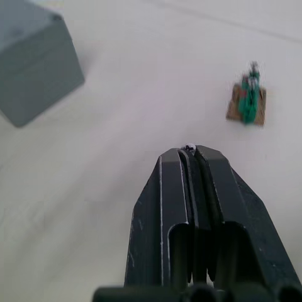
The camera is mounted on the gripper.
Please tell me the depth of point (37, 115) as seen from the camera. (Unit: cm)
18.6 cm.
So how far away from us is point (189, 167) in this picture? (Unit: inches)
3.0 in.
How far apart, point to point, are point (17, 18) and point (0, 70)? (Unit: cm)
3.7 cm.
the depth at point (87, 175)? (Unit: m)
0.151 m.
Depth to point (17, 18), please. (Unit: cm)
16.0 cm.
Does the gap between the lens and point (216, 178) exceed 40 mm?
Yes.
